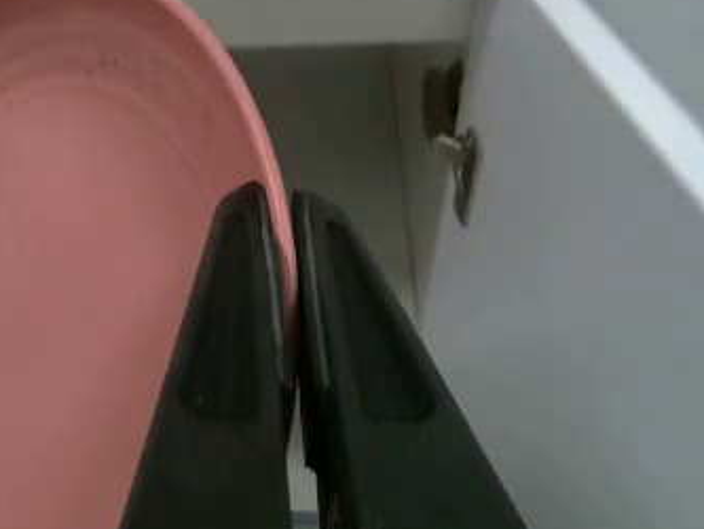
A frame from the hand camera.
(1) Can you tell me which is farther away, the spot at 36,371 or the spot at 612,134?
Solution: the spot at 612,134
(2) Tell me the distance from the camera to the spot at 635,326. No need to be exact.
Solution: 26 centimetres
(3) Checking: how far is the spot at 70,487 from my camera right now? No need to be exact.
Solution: 15 centimetres
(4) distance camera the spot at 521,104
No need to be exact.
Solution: 32 centimetres
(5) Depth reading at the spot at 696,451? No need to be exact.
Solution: 23 centimetres
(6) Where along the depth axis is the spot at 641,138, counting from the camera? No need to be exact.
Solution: 24 centimetres
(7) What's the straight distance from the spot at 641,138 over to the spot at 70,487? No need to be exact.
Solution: 20 centimetres
